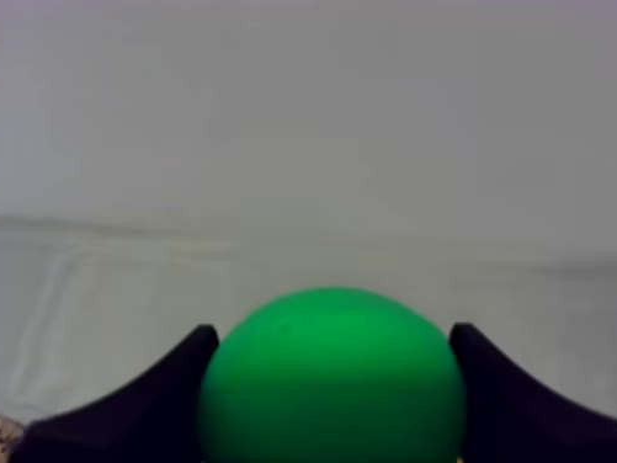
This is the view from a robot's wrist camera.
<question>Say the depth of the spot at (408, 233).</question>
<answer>20.0 inches</answer>
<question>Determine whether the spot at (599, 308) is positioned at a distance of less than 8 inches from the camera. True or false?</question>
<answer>false</answer>
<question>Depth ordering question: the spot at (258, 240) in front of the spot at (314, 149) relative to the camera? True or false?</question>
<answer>false</answer>
